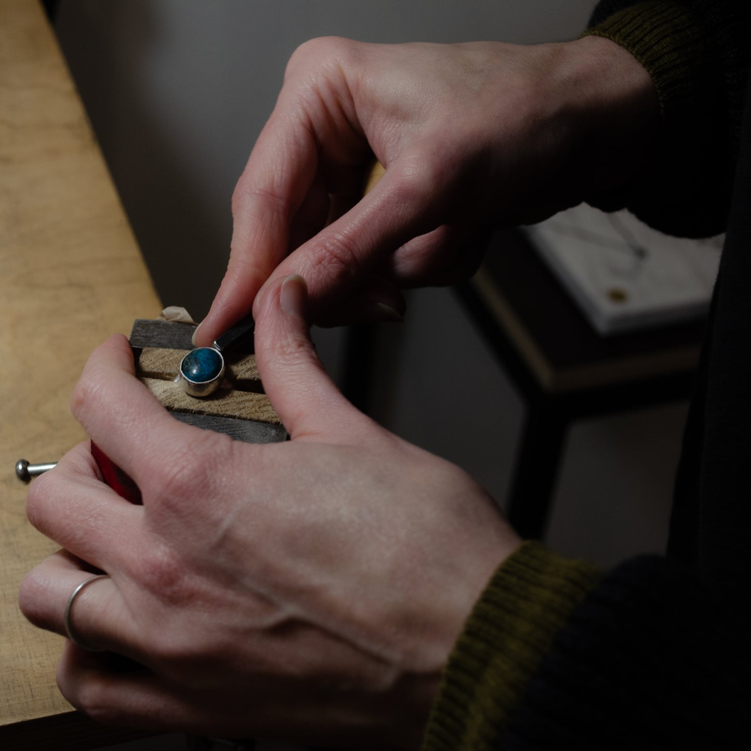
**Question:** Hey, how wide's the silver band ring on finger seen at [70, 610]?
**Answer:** roughly 1.7 cm

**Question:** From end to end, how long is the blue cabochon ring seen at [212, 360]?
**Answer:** roughly 2.7 cm

